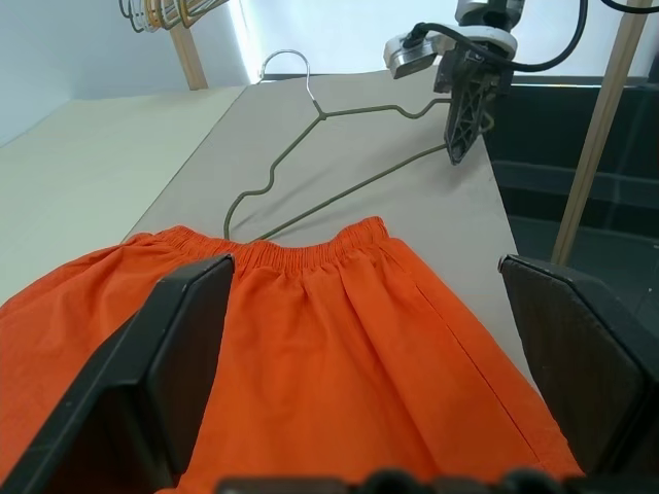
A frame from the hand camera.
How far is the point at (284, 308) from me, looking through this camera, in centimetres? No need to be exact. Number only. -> 30
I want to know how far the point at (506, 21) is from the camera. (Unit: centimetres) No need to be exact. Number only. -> 36
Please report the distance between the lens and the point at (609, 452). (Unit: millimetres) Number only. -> 66
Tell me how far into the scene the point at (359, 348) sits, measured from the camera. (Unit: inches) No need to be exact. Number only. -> 10
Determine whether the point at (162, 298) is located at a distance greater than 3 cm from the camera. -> Yep.
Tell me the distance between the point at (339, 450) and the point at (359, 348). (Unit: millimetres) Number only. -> 63
